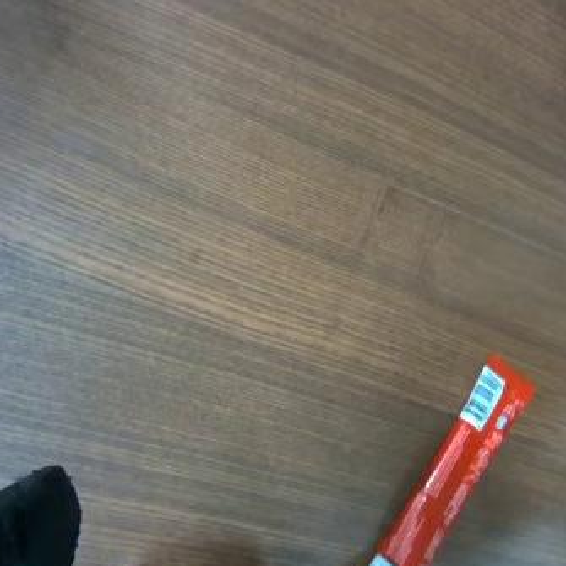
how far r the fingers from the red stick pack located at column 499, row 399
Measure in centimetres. About 23.1 cm
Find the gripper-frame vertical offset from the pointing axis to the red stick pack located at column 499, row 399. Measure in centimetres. Down 11.3 cm
